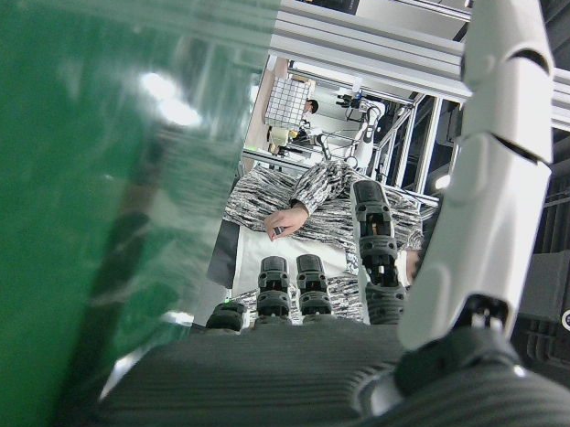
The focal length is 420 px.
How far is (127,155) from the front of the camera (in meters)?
0.081

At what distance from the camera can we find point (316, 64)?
0.510 metres

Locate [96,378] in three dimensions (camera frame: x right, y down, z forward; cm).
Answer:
(-4.3, 3.8, 9.7)

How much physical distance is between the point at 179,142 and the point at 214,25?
3.5 centimetres

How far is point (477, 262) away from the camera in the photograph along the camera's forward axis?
0.232 ft

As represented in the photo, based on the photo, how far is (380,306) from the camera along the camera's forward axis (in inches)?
6.82

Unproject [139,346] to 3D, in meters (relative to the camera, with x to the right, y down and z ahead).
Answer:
(-0.045, 0.041, 0.132)

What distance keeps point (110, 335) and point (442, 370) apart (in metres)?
0.073

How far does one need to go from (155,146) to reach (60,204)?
37 millimetres

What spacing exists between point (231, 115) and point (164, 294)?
101 millimetres

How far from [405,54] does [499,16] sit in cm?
45.1

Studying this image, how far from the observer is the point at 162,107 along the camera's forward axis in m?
0.093

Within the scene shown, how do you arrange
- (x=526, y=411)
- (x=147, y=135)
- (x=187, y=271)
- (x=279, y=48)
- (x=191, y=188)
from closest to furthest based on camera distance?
(x=526, y=411) < (x=147, y=135) < (x=191, y=188) < (x=187, y=271) < (x=279, y=48)

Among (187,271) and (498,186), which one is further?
(187,271)

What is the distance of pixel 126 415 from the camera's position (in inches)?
2.84

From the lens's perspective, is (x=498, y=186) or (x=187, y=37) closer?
(x=498, y=186)

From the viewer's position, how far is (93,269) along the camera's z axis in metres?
0.079

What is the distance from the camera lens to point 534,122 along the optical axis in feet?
0.244

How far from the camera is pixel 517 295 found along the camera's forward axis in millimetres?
71

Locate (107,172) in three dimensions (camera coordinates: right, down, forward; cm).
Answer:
(-3.1, -0.7, 7.3)

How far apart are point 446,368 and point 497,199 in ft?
0.096

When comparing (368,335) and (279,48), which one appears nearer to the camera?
(368,335)

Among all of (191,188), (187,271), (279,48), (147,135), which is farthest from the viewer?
(279,48)
